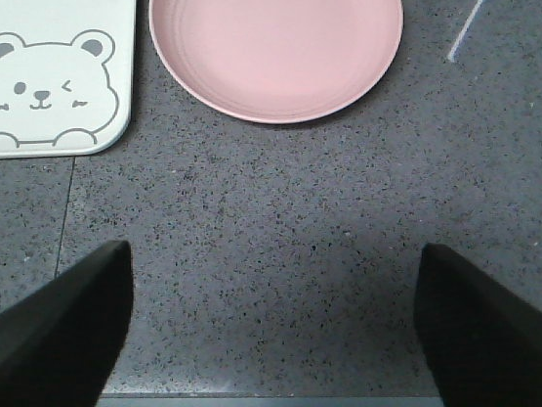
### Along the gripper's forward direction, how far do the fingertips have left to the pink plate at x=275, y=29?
~308mm.

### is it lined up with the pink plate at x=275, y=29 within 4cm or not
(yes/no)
Yes.

